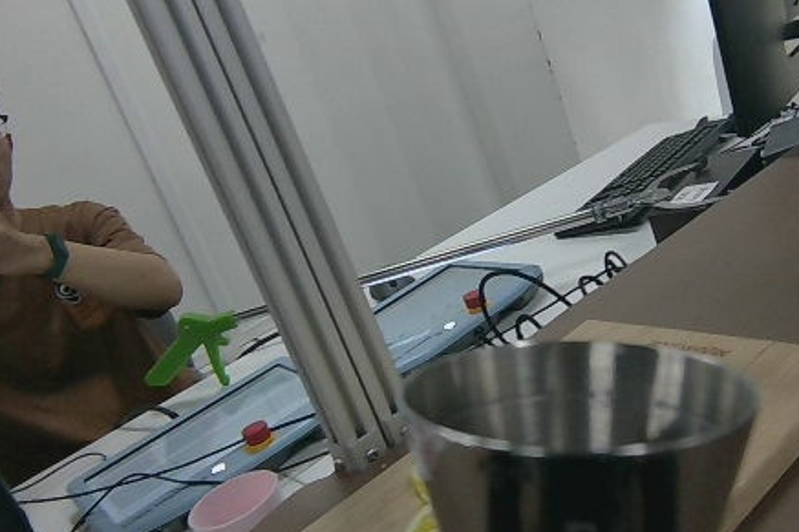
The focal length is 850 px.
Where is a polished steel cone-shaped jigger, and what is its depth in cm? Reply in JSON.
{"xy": [576, 461], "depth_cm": 15.0}
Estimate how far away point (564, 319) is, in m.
0.766
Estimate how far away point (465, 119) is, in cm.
278.5
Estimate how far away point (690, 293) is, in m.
0.735
